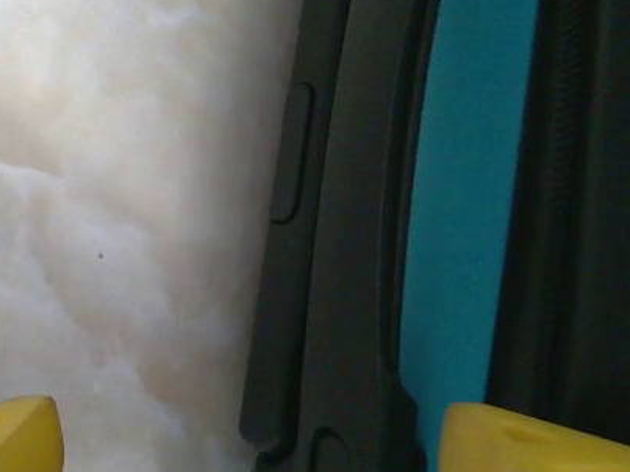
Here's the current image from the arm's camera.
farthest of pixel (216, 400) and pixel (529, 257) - pixel (216, 400)
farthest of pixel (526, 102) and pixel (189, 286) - pixel (189, 286)
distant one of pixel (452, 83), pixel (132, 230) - pixel (132, 230)
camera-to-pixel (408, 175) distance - 4.9 inches
